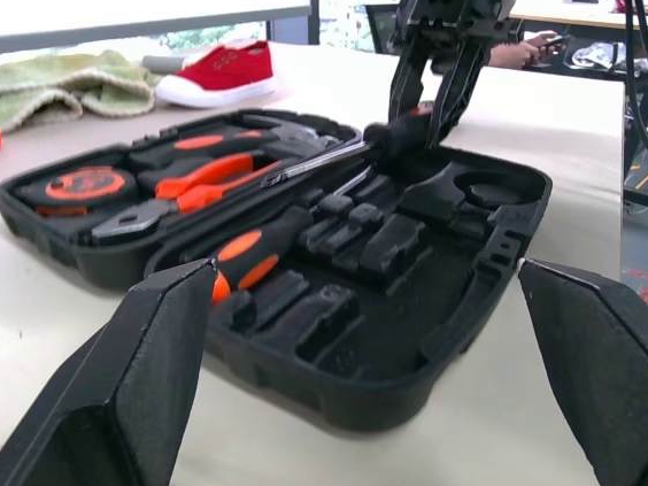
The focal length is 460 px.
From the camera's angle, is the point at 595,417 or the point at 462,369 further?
the point at 462,369

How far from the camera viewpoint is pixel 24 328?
0.203 m

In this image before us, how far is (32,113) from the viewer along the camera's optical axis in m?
0.464

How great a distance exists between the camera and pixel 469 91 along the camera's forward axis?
12.95 inches

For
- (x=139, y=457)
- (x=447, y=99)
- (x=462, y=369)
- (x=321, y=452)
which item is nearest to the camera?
(x=139, y=457)

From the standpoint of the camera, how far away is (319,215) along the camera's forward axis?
26.3 centimetres

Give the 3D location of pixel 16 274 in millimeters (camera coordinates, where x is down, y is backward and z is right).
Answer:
(16, -240, -162)

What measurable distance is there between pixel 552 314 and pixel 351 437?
3.63 inches

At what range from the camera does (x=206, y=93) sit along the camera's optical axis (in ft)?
1.682

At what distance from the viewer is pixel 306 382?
0.502 ft

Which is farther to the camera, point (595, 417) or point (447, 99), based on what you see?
point (447, 99)

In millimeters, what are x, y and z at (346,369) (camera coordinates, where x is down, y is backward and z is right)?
(49, -173, 9)

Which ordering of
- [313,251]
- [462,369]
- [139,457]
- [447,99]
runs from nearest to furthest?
[139,457], [462,369], [313,251], [447,99]

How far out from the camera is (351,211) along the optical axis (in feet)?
0.850

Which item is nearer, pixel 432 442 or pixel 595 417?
pixel 595 417

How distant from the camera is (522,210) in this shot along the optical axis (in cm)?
26.2

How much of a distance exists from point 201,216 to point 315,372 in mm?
116

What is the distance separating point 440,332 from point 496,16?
24.2 centimetres

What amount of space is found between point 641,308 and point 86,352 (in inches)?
3.35

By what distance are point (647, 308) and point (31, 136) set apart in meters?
0.514

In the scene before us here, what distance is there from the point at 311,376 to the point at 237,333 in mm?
35

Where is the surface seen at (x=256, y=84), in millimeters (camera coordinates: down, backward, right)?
(-189, -543, -80)

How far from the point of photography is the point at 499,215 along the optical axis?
25.6 cm
